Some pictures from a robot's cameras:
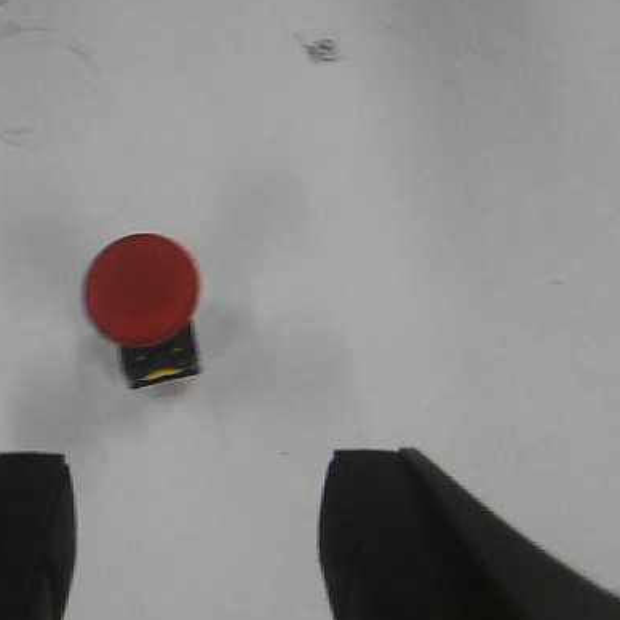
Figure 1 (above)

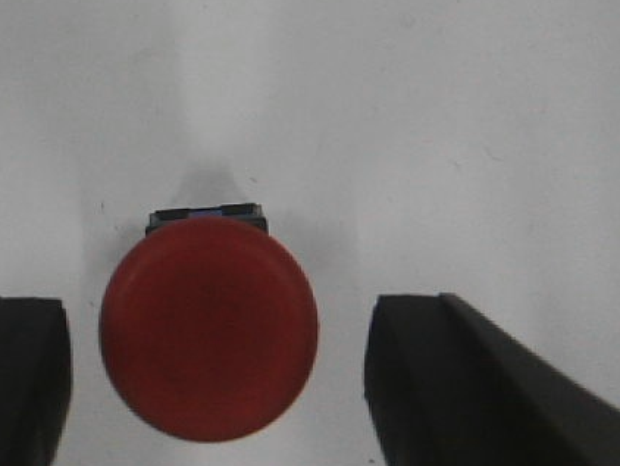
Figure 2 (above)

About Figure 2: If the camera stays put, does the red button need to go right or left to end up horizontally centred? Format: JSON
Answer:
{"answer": "right"}
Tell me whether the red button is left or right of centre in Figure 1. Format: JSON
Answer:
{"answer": "left"}
